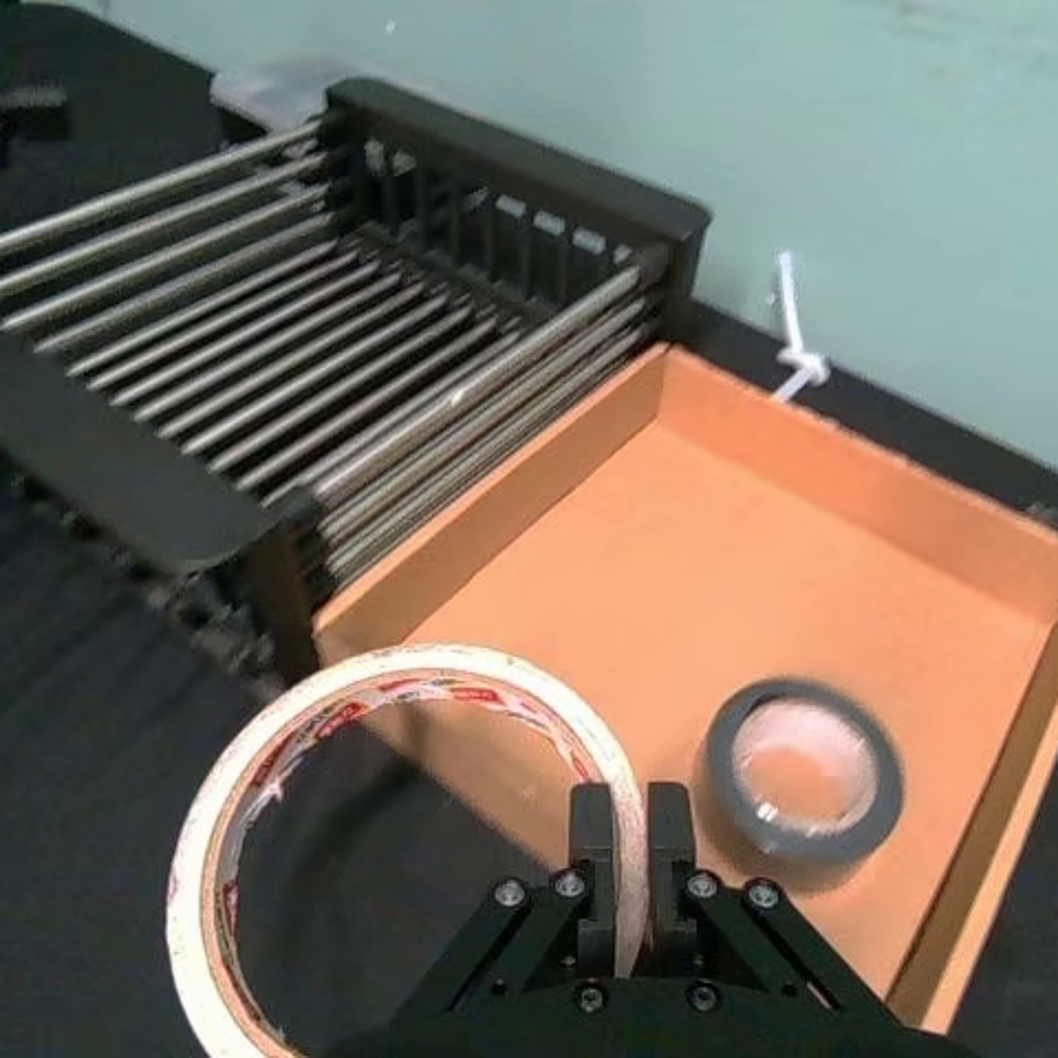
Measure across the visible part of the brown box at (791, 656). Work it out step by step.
Real size ≈ 20.1 cm
Opposite edges: (495, 471), (1035, 809)
Apparent size = √((1035 − 495)² + (809 − 471)²) = 637 px
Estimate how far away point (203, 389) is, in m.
0.379
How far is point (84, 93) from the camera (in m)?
0.611
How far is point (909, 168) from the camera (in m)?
0.387
